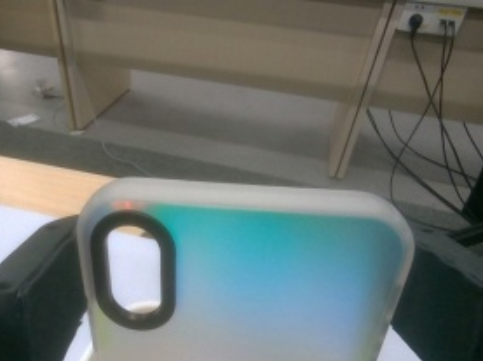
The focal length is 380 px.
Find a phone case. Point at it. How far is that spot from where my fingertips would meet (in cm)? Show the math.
Where the fingertips would meet: at (227, 232), depth ≈ 11.2 cm
Phone case: at (285, 258), depth ≈ 7.1 cm
Forward = object depth - fingertip depth = 7.1 - 11.2 = -4.1 cm
Right of the fingertips ≈ 0.8 cm
Down from the fingertips ≈ 0.3 cm
Total distance = √(forward² + right² + down²) = √((-4.1)² + 0.8² + 0.3²) = 4.2 cm
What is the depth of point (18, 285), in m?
0.065
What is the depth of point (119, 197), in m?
0.068
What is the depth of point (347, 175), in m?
1.599
